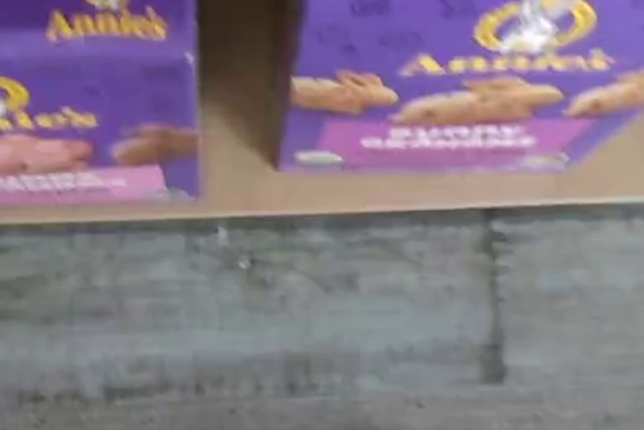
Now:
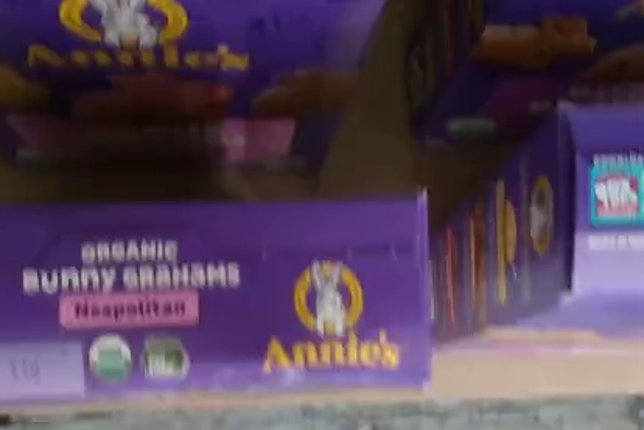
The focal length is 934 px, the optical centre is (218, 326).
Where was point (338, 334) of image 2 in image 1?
[112, 7]
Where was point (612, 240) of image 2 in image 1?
out of view
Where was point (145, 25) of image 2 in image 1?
out of view
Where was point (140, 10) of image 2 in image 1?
out of view
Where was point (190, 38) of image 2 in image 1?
out of view
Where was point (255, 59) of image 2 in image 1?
out of view
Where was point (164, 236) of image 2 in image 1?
out of view
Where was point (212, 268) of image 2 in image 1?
out of view
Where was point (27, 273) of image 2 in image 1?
out of view
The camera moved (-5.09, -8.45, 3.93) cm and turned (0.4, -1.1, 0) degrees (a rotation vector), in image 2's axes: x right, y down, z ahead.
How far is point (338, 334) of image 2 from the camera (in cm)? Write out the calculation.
Same point in image 1: (112, 7)
Lens distortion: small
Corrected for the turn = (112, 7) rotated by (-0.4, 1.1, 0) degrees = (130, 15)
Shift in y = 15 - 334 = -319 px
Pixels from centre = 15 - 326 = -311 px
Depth = (focal length * move down - pixels from centre * move ahead) / shift = (934 * (-8.45) - (-311) * 3.93) / (-319) = (-7892.3 - (-1222.23)) / (-319) = -6670.07 / (-319) = 20.9 cm
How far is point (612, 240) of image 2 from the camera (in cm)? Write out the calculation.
Same point in image 1: out of view, so can't triangulate
Estimated depth ≈ 21.3 cm
